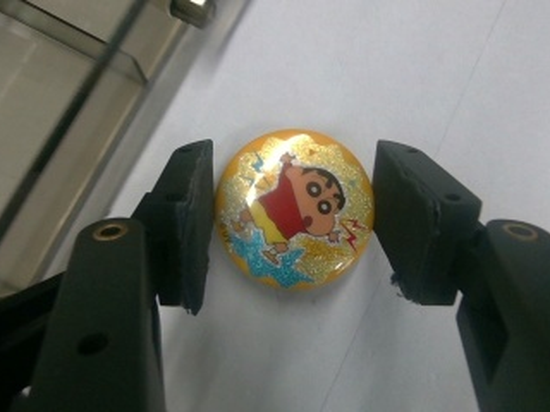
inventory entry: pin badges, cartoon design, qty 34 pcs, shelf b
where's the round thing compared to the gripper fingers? between the two fingers
Depth estimate for the surface at 174,229, please. (Unit: cm) 7.4
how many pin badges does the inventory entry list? 34 pcs
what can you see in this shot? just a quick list cartoon badge, black gripper fingers, white surface, metal and glass-like edge
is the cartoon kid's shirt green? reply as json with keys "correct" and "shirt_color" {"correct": false, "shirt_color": "red"}
